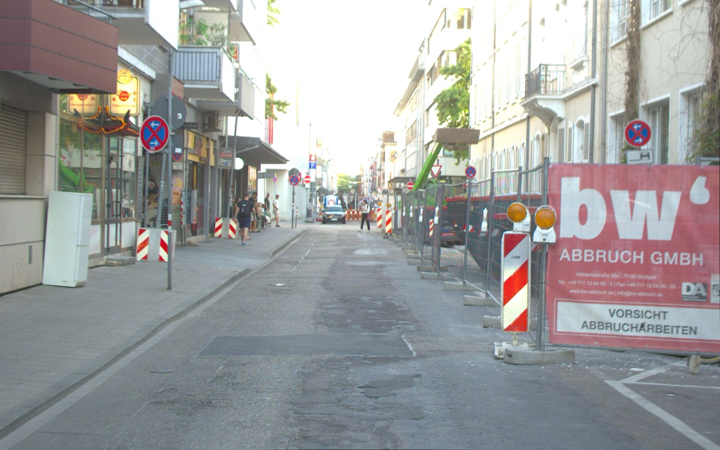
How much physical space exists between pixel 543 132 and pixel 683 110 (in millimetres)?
20205

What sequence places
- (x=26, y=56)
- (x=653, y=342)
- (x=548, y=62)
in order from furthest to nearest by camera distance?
(x=548, y=62), (x=26, y=56), (x=653, y=342)

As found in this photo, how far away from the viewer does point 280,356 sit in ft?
43.6

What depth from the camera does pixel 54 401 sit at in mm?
10079

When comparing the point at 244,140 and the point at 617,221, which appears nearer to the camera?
the point at 617,221

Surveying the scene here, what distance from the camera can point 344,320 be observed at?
57.3ft

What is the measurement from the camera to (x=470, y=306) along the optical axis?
65.8ft

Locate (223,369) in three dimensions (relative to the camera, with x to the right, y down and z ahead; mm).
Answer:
(-1297, 1440, 12451)

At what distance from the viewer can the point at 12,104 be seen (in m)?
17.6

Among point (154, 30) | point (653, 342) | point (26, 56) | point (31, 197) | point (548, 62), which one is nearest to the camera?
point (653, 342)

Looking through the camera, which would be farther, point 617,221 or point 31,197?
point 31,197

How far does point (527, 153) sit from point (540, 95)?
29.0 feet

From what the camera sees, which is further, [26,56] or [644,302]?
[26,56]

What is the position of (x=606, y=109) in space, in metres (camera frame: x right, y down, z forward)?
(6.81, -3.01, 35.05)

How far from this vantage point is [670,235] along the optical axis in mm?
12203

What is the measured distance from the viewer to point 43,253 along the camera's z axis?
66.2 ft

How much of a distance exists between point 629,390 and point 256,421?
3.77 metres

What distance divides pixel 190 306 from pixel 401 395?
27.9ft

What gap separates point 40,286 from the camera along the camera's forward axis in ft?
63.6

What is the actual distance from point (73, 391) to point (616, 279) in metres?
5.21

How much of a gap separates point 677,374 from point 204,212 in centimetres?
2751

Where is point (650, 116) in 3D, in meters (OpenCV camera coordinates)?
(6.87, -2.44, 30.22)

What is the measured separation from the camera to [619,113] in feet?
112
